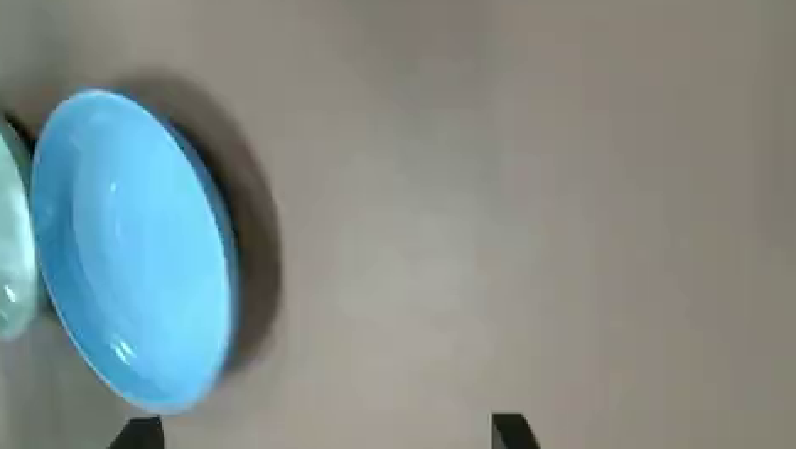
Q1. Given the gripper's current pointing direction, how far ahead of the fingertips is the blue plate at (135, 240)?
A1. Around 9.9 inches forward.

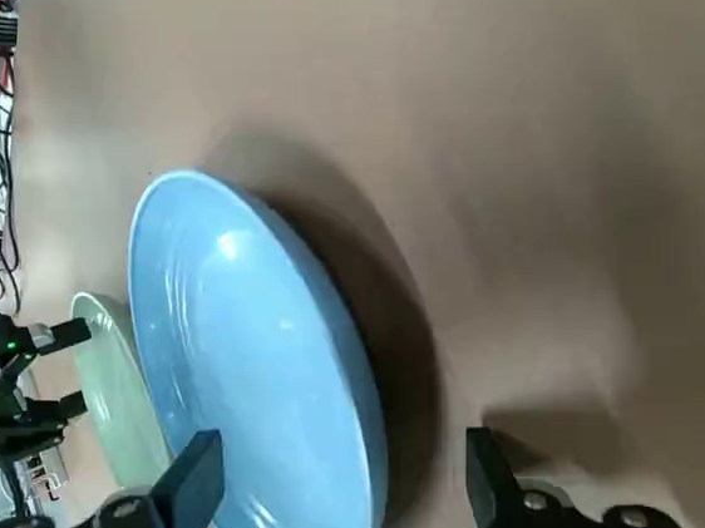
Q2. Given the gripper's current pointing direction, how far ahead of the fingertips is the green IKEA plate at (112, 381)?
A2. Around 8.2 inches forward.

